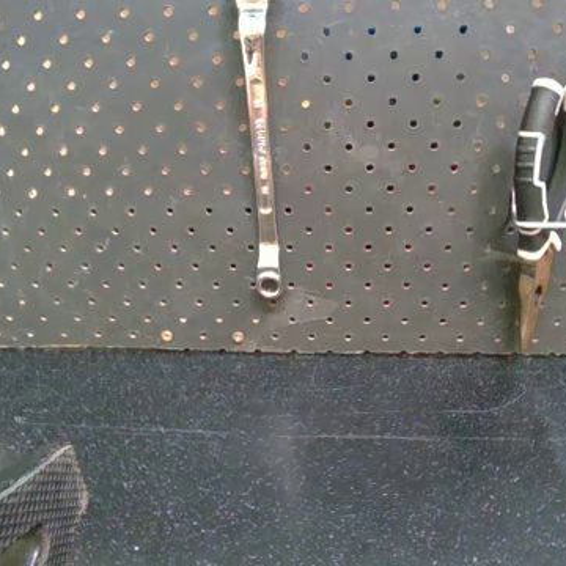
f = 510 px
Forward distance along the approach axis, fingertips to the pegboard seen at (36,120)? 248 mm
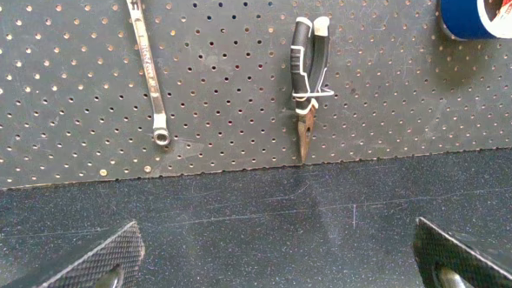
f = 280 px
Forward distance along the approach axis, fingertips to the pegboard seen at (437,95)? 286 mm
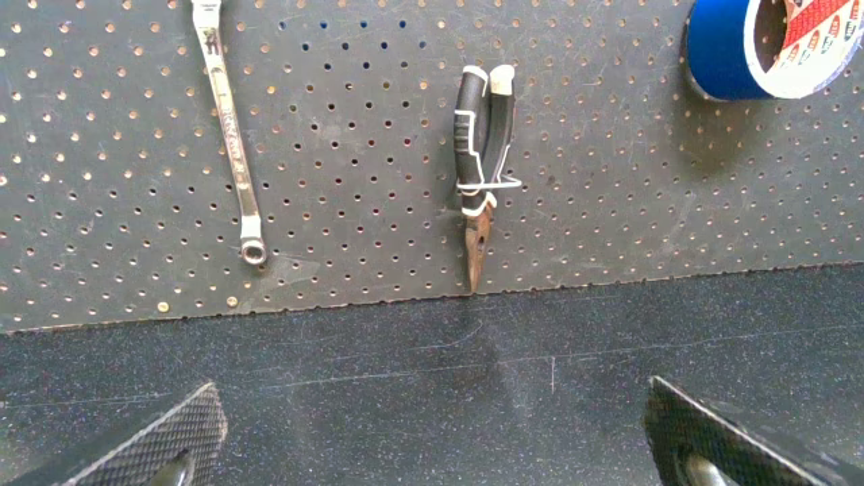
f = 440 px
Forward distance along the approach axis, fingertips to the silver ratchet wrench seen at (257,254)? 212 mm
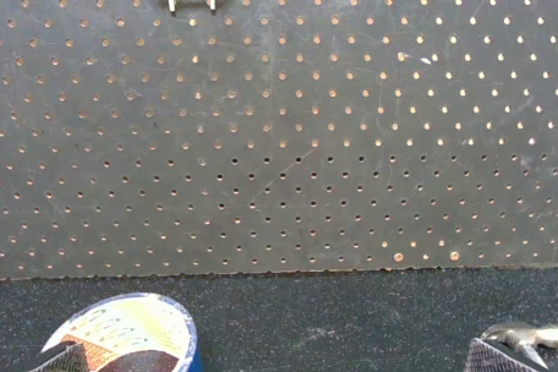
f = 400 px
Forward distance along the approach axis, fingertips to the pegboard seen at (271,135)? 239 mm
